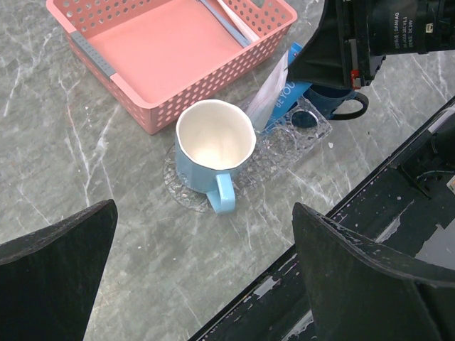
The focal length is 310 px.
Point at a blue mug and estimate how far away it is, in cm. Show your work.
Location: (215, 140)
Edge pixels: (197, 191), (226, 102)
Span in pixels = sqrt((226 - 197)^2 + (191 - 102)^2) = 94 px
Physical span: about 10.6 cm
Distance = focal length * physical span / span in pixels = 310 * 10.6 / 94 = 35.0 cm
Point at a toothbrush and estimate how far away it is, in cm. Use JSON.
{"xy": [234, 32], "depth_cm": 52.4}
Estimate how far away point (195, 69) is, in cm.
48.7
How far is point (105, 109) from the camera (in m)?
0.432
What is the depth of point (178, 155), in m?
0.323
